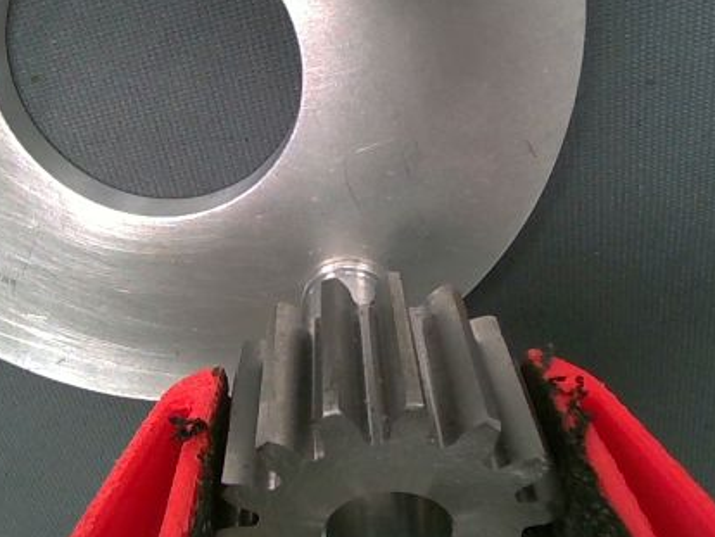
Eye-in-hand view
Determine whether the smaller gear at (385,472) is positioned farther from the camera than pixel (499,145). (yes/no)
No.
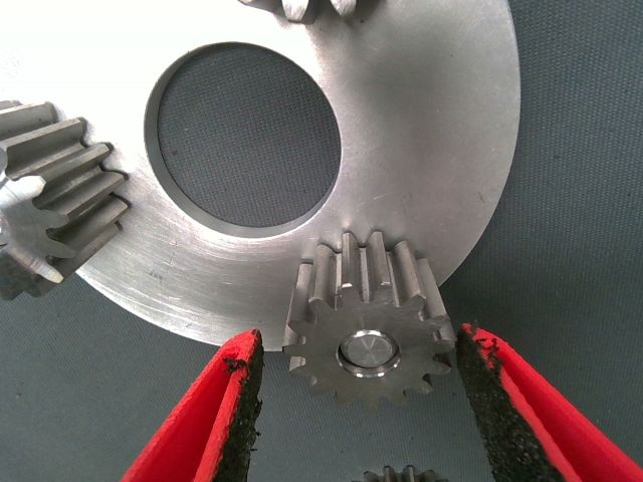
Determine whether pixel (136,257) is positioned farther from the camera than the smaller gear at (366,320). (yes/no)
Yes.
